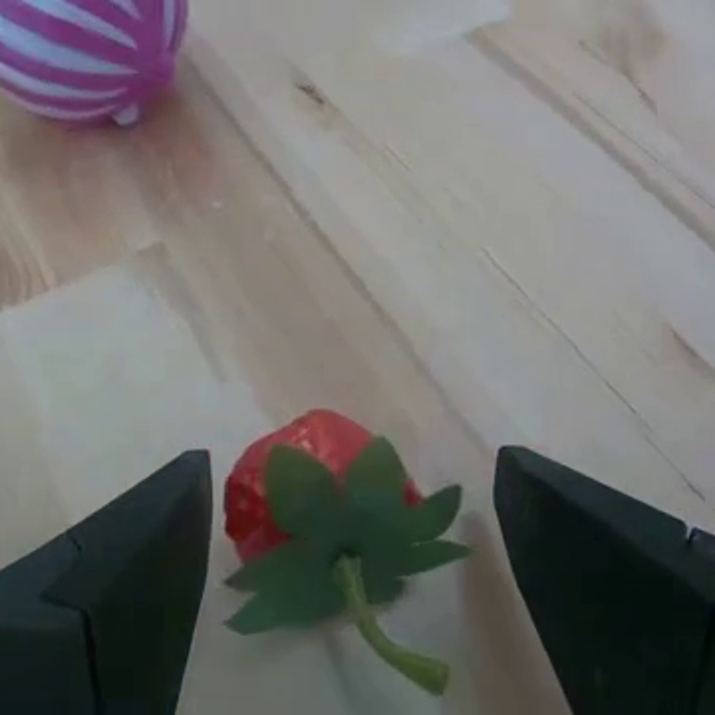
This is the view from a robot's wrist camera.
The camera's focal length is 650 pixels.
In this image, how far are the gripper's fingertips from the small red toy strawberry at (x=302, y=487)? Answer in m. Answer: The fingertips are 0.011 m from the small red toy strawberry at (x=302, y=487).
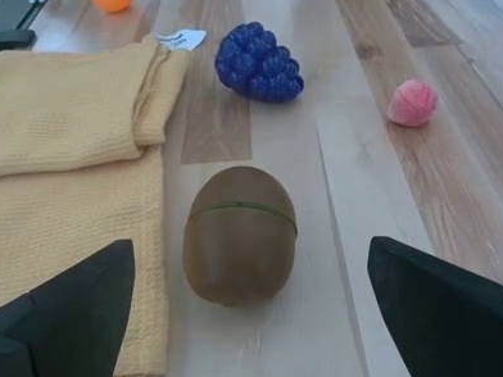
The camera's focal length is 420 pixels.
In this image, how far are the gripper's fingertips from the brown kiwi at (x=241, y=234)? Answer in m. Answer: The fingertips are 0.064 m from the brown kiwi at (x=241, y=234).
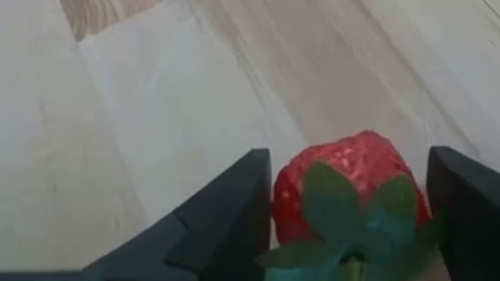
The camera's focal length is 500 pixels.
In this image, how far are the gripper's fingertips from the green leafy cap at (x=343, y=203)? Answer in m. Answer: The fingertips are 0.017 m from the green leafy cap at (x=343, y=203).
